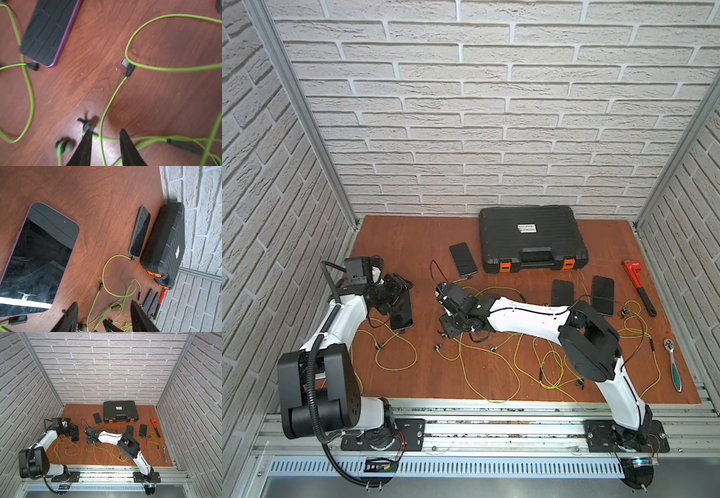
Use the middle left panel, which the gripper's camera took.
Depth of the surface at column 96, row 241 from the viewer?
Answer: around 20 centimeters
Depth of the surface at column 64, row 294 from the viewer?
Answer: around 17 centimeters
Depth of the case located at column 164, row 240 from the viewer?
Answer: around 34 centimeters
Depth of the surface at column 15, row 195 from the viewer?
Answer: around 11 centimeters
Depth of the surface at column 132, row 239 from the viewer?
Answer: around 30 centimeters
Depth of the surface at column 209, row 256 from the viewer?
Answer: around 61 centimeters
